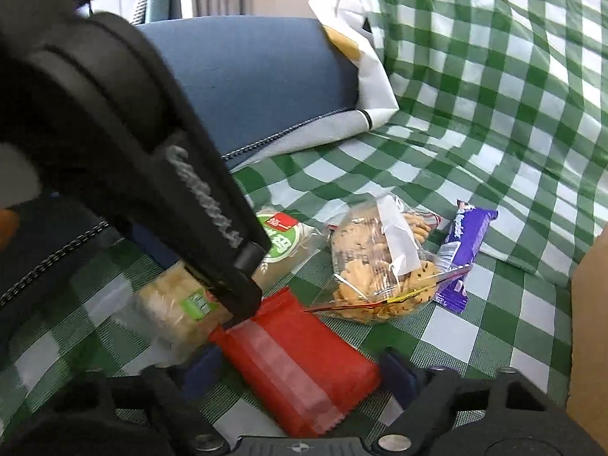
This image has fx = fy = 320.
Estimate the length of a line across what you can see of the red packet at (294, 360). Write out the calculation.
Real size ≈ 4.6 cm
Opposite edges: (255, 393), (332, 330)
Size in the image = √((332 - 255)² + (393 - 330)²) = 99 px
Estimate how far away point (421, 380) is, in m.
0.094
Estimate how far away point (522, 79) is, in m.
0.276
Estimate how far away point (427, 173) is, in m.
0.302
